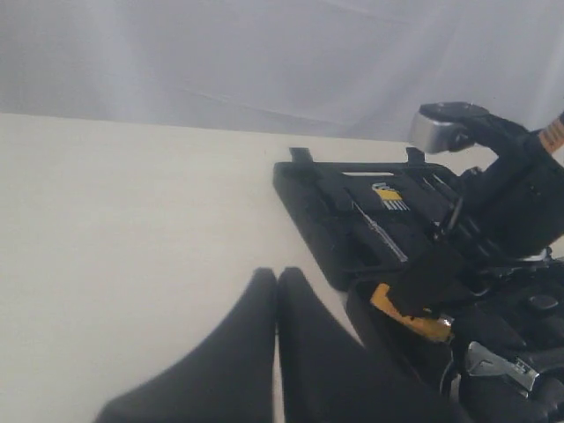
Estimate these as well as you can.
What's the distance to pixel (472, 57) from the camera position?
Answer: 105.7 cm.
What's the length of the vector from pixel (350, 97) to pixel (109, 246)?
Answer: 79.0 cm.
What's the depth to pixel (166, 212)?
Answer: 46.4 cm.
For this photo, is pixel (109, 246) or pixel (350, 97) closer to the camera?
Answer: Pixel (109, 246).
